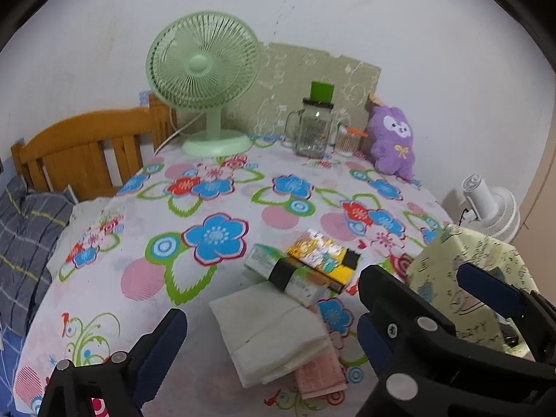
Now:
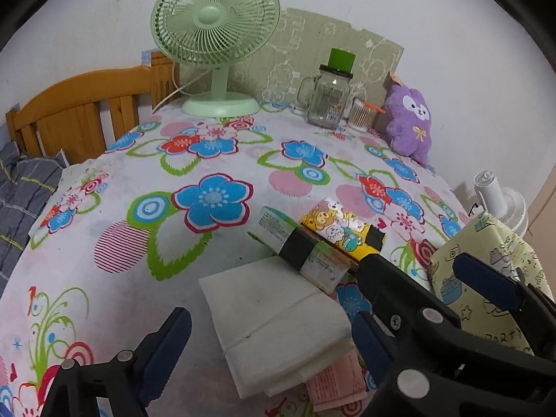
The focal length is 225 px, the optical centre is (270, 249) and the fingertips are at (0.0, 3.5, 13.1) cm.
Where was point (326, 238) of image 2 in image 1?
[307, 263]
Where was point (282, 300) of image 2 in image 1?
[271, 313]
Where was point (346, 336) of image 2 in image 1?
[320, 338]
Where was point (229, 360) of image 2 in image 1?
[234, 360]
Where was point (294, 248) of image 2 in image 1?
[278, 274]
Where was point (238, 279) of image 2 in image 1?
[239, 300]
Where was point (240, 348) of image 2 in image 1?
[241, 350]
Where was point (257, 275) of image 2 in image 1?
[253, 296]
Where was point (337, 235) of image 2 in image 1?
[317, 260]
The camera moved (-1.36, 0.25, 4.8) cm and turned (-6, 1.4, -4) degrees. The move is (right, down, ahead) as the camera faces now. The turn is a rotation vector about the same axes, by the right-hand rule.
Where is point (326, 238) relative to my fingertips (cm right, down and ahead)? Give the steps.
Match in image 1: (307, 263)
Lens distortion: small
Without the rotation = (307, 263) rotated by (6, -1.4, 4) degrees = (301, 242)
Parallax in x = 301 - 326 = -25 px
Pixels from centre = 301 - 270 = 31 px
Depth = (focal length * move right - pixels from centre * move ahead) / parallax = (225 * (-1.36) - 31 * 4.8) / (-25) = (-306 - 148.8) / (-25) = -454.8 / (-25) = 18.2 cm
Right of the camera = (x - centre x) * depth / focal length = (326 - 270) * 18.2 / 225 = 4.5 cm
Down from the camera = (y - centre y) * depth / focal length = (238 - 249) * 18.2 / 225 = -0.9 cm
From the fingertips = (right, down, depth) - fingertips = (4.5, -0.9, 18.2) - (0.0, 3.5, 13.1) = (4.5, -4.4, 5.1) cm
Between the fingers? no
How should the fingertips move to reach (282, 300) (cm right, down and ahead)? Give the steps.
Match in image 1: (271, 313)
Lens distortion: small
Without the rotation = (271, 313) rotated by (6, -1.4, 4) degrees = (262, 288)
Parallax in x = 262 - 282 = -20 px
Pixels from centre = 262 - 270 = -8 px
Depth = (focal length * move right - pixels from centre * move ahead) / parallax = (225 * (-1.36) - (-8) * 4.8) / (-20) = (-306 - (-38.4)) / (-20) = -267.6 / (-20) = 13.4 cm
Right of the camera = (x - centre x) * depth / focal length = (282 - 270) * 13.4 / 225 = 0.7 cm
Down from the camera = (y - centre y) * depth / focal length = (300 - 249) * 13.4 / 225 = 3.0 cm
From the fingertips = (right, down, depth) - fingertips = (0.7, 3.0, 13.4) - (0.0, 3.5, 13.1) = (0.7, -0.5, 0.3) cm
Between the fingers? yes
